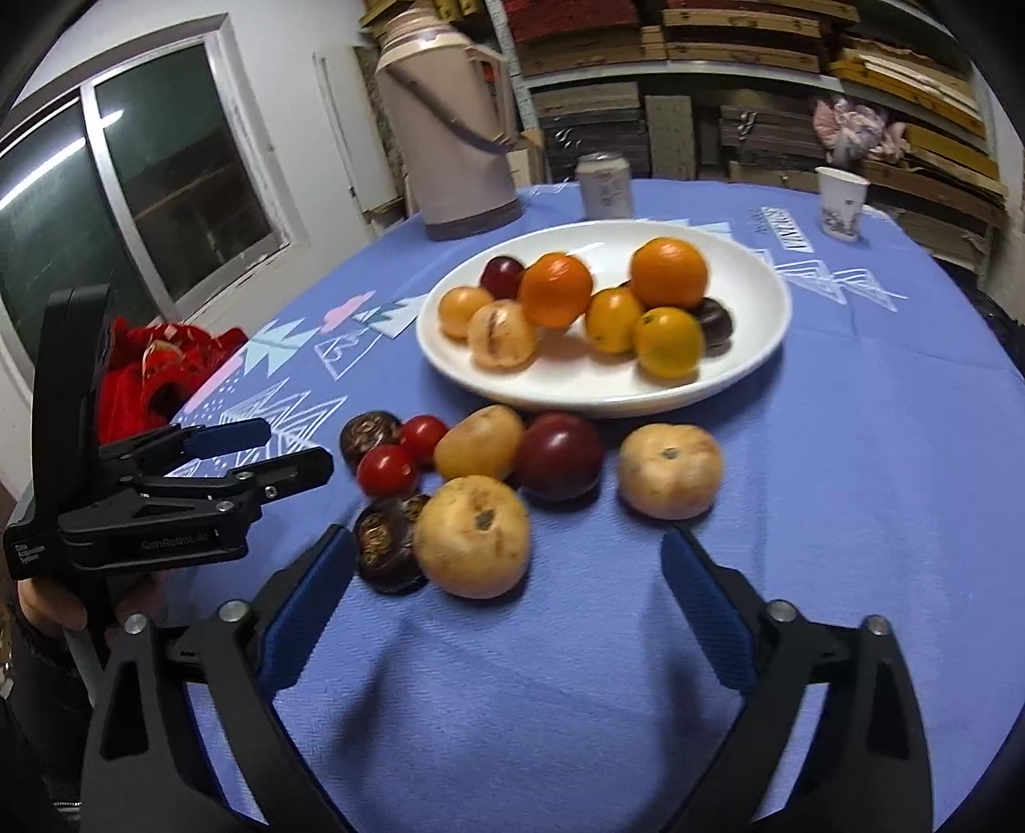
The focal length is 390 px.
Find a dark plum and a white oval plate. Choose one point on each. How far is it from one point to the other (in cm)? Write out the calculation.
Dark plum: pixel (558, 454), depth: about 15.6 cm
White oval plate: pixel (756, 269), depth: about 23.1 cm
Offset across the image: about 20.5 cm
Depth offset = 23.1 - 15.6 = 7.5 cm
Total distance = sqrt(offset across the image^2 + depth offset^2) = sqrt(20.5^2 + 7.5^2) = 21.8 cm
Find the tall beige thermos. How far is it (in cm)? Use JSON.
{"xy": [458, 122], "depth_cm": 39.8}
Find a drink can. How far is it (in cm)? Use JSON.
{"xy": [605, 186], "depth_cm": 39.1}
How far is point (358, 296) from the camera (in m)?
0.449
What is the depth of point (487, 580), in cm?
13.0
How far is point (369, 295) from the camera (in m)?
0.443
